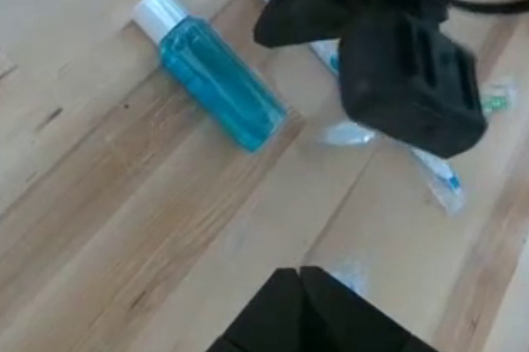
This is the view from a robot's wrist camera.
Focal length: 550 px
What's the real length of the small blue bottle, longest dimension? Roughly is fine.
Maybe 9 centimetres.

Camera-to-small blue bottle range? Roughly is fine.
About 27 centimetres from the camera.

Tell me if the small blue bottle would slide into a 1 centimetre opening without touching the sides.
no

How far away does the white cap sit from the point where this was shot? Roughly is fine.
Depth: 26 centimetres.

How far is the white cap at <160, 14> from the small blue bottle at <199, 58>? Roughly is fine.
Around 3 centimetres.

